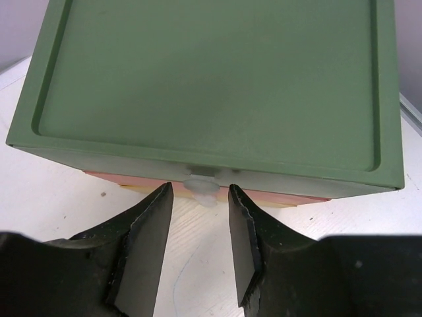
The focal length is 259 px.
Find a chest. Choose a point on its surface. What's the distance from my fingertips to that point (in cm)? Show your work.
Where the fingertips would meet: at (200, 191), depth ≈ 14.9 cm
Chest: at (211, 79), depth ≈ 12.5 cm
Ahead = object depth − fingertip depth = 12.5 − 14.9 = -2.4 cm
Right of the fingertips ≈ 0.6 cm
Down from the fingertips ≈ -5.6 cm
Distance = √(ahead² + right² + down²) = √((-2.4)² + 0.6² + (-5.6)²) = 6.1 cm
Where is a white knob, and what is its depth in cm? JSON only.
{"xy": [203, 187], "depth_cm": 15.2}
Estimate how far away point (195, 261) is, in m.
0.314
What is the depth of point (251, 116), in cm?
11.9
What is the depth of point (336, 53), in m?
0.127
